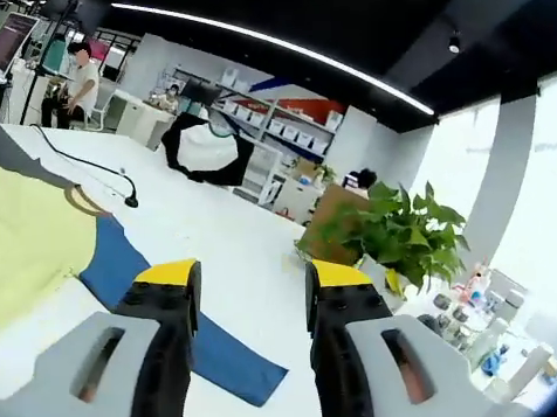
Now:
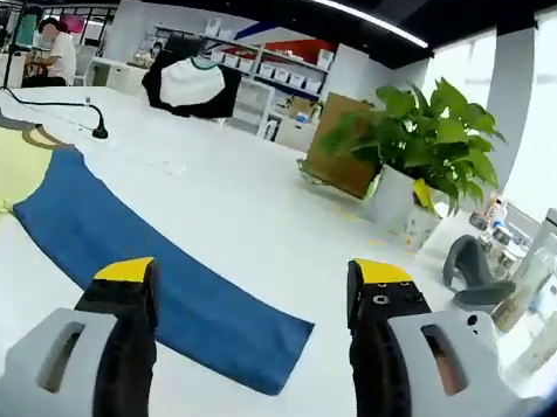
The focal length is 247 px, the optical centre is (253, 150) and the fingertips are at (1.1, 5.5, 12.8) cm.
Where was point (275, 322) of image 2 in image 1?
[262, 365]
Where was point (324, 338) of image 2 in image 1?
[293, 378]
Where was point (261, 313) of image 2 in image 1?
[252, 358]
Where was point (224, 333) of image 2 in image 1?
[229, 367]
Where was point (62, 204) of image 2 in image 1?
[116, 274]
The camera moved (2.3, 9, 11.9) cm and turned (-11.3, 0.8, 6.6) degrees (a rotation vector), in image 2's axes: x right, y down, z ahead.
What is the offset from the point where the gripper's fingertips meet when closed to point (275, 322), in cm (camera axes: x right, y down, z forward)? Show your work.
In image 1: (262, 365)
Lens distortion: too large to triangulate
Estimated depth ≈ 18.0 cm
Right of the camera ≈ 1.9 cm
Down from the camera ≈ 15.3 cm
From the fingertips = (right, down, depth) - fingertips = (1.9, 15.3, 18.0) - (1.1, 5.5, 12.8) = (0.8, 9.8, 5.2) cm
If I closed now, would that point be between the fingertips? no
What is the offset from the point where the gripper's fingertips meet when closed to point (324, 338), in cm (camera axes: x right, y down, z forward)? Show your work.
In image 1: (293, 378)
Lens distortion: too large to triangulate
Estimated depth ≈ 17.3 cm
Right of the camera ≈ 6.6 cm
Down from the camera ≈ 17.4 cm
From the fingertips = (right, down, depth) - fingertips = (6.6, 17.4, 17.3) - (1.1, 5.5, 12.8) = (5.5, 11.9, 4.5) cm
If I closed now, would that point be between the fingertips? no
